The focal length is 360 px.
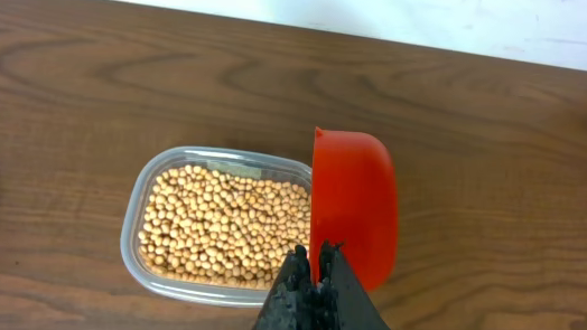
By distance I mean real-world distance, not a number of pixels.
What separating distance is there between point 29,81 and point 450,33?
0.51 m

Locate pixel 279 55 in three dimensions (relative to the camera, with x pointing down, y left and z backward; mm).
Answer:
(-136, 17, -445)

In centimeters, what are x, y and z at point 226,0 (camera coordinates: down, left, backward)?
(-20.0, 8.1, -43.6)

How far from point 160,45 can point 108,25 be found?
0.07 metres

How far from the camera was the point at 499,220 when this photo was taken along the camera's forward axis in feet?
1.33

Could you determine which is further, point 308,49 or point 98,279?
point 308,49

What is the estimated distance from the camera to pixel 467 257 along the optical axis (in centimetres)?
38.2

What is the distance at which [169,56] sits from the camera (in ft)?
1.38

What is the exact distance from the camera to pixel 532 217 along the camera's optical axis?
412 millimetres

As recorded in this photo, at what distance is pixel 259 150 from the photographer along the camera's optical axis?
393 mm

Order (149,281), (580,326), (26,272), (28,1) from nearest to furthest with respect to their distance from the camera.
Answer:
1. (149,281)
2. (26,272)
3. (580,326)
4. (28,1)

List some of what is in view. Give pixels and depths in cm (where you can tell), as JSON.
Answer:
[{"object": "clear plastic tub", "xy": [132, 236]}, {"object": "tan beans", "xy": [224, 226], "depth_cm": 30.2}, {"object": "red scoop", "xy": [354, 204]}]

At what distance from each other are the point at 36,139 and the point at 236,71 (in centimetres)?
21.5

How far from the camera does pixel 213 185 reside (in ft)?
1.03

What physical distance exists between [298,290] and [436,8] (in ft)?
1.52

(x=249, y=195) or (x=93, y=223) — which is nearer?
(x=249, y=195)

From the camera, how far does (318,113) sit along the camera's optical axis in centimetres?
42.1

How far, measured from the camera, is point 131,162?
1.205 ft
